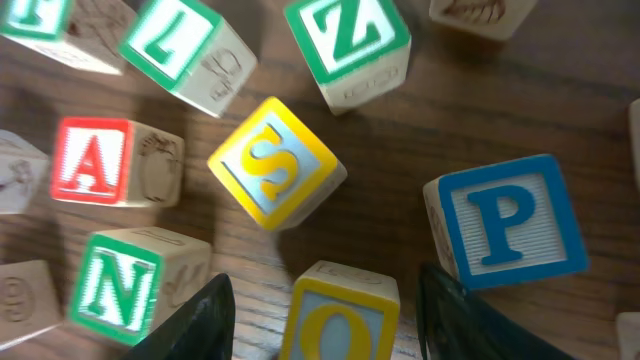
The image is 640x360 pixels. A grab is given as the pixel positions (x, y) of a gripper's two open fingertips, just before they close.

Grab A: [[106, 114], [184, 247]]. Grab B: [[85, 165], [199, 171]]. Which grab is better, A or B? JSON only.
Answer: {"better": "B", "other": "blocked"}

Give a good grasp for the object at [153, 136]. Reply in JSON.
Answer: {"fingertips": [[76, 204], [216, 147]]}

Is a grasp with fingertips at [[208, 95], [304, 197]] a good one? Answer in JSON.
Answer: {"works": false, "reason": "finger_hits_object"}

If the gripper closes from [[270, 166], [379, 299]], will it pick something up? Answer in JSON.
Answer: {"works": false, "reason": "finger_hits_object"}

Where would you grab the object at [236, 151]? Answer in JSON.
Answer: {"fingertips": [[241, 121], [347, 226]]}

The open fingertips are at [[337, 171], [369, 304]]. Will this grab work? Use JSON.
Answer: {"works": false, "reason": "misses"}

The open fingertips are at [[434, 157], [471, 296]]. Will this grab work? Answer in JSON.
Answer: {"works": true}

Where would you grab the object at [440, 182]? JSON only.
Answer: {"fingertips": [[395, 227], [573, 205]]}

